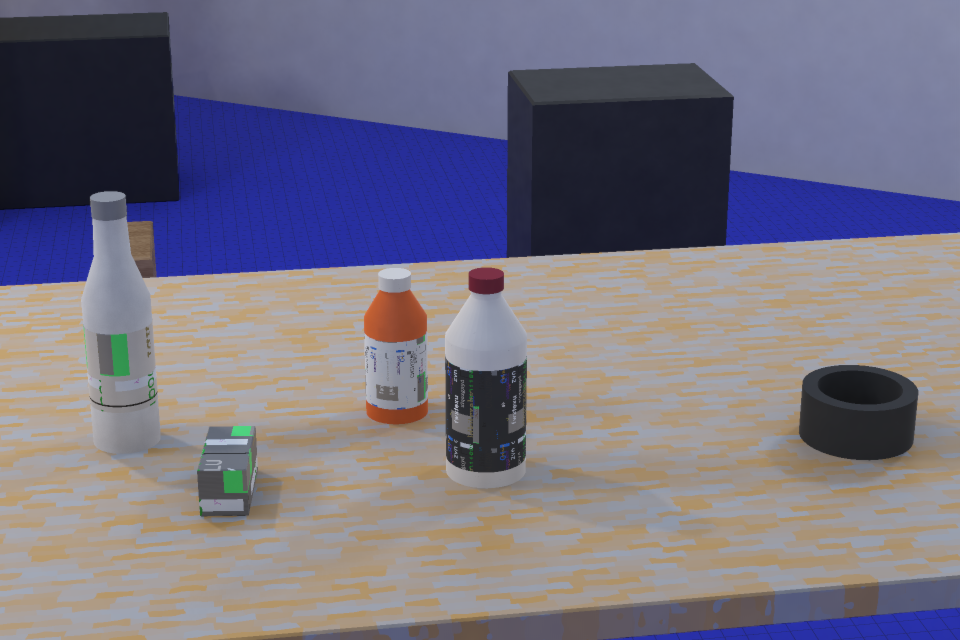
less depth (the surface at <518, 356> vs the surface at <698, 220>):
the surface at <518, 356>
the surface at <895, 425> z distance from camera:
5.2 feet
lens-to-surface at <116, 34> distance:
13.9 feet
farther one between the box seen at <227, 471> and the surface at <517, 132>:
the surface at <517, 132>
the surface at <170, 275> depth from viewpoint:
12.8 feet
